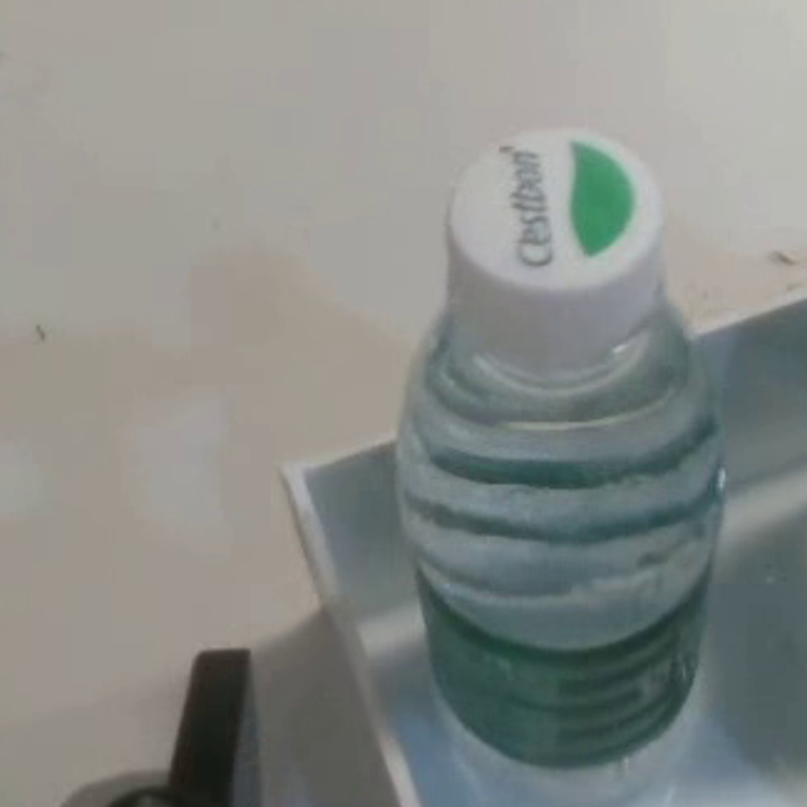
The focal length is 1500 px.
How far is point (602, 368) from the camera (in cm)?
23.9
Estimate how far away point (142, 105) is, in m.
0.508
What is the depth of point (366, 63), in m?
0.505
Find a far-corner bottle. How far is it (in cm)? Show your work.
Position in the image: (559, 502)
Opposite edges: (396, 464), (723, 464)
Span in pixels = 723 - 396 = 327 px
Actual span: about 5.9 cm
Distance = focal length * actual span / span in pixels = 1500 * 5.9 / 327 = 27.1 cm
